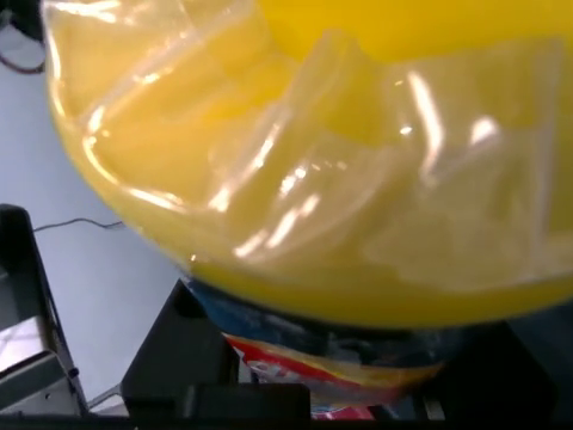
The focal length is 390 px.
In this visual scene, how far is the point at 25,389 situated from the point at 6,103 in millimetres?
2134

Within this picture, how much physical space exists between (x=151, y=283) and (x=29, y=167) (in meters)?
0.911

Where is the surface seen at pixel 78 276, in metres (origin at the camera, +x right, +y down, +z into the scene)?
(-0.771, 0.228, 1.440)

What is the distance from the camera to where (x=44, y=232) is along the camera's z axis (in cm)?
156.0

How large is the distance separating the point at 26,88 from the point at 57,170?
0.684 metres

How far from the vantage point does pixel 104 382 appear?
1.221m

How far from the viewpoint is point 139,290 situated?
4.476ft

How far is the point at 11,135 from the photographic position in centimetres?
189.2

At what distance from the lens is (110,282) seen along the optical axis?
4.608ft

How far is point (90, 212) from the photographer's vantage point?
1.566 m

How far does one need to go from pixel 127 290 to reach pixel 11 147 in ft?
3.483

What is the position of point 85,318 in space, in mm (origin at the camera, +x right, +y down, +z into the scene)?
(-697, 358, 1348)

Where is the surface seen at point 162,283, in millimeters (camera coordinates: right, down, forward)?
(-428, 238, 1352)

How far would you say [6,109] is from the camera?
2005 mm

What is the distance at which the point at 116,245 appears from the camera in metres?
1.479

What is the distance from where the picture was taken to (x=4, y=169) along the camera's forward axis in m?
1.776
